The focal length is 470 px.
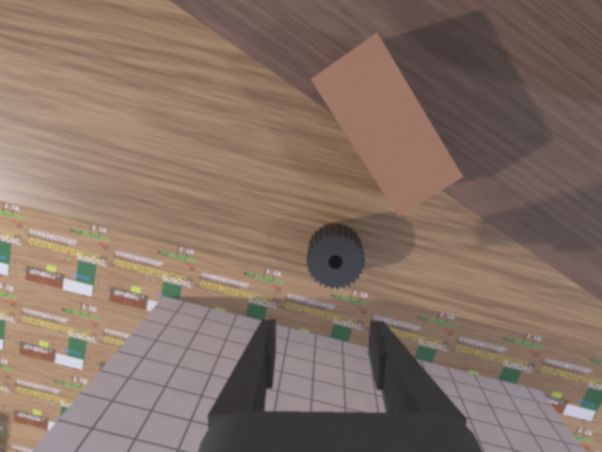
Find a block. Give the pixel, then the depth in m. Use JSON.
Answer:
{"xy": [387, 125], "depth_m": 0.200}

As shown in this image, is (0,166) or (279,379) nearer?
(0,166)

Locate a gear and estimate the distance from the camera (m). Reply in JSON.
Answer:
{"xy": [336, 266], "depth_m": 0.241}

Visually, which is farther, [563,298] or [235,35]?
[563,298]

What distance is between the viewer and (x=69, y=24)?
237mm

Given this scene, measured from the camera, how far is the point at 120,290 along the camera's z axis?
94.0 centimetres

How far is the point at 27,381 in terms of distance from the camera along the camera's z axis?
1012mm

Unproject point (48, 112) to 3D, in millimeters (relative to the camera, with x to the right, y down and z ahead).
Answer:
(-134, -60, 249)

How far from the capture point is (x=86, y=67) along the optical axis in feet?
0.793

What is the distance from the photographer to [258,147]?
24.7 centimetres

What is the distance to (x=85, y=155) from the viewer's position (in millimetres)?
254

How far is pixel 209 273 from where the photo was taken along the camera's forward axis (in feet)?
3.014

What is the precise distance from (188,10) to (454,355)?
2.851 feet

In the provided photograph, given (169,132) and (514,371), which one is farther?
(514,371)

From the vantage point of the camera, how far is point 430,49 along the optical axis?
0.751 ft

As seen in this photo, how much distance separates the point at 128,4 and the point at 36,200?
11.8cm

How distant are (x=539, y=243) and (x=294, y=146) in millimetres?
141

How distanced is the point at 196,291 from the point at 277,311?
16.6cm

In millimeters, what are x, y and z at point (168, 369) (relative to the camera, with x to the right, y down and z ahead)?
(-204, 221, 722)
